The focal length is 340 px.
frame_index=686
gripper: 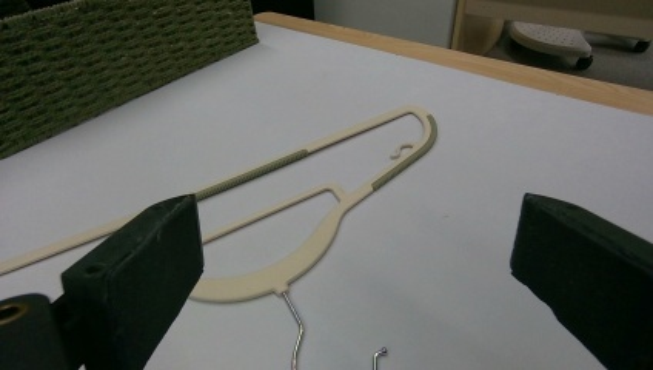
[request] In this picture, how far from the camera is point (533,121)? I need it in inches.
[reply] 12.5 inches
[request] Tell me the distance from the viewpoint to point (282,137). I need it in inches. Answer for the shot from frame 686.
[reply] 13.3 inches
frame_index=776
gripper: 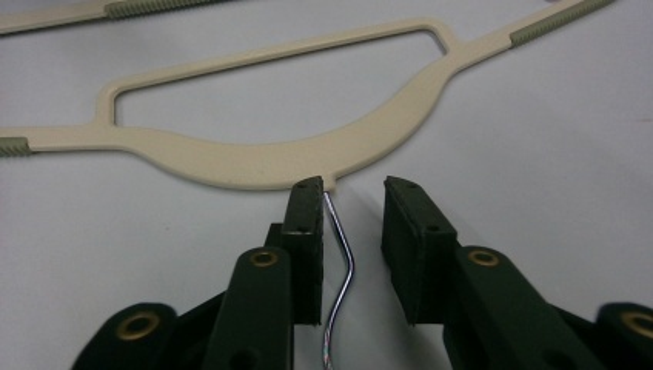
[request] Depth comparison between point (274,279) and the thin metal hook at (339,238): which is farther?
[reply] the thin metal hook at (339,238)
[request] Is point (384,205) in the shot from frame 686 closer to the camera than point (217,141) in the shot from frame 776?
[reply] no
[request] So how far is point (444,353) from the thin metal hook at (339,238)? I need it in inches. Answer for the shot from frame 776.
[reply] 1.7 inches
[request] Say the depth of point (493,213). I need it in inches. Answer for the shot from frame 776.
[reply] 4.4 inches
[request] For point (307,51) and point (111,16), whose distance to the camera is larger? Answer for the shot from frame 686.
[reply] point (307,51)
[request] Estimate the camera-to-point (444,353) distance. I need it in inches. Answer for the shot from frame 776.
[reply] 3.6 inches
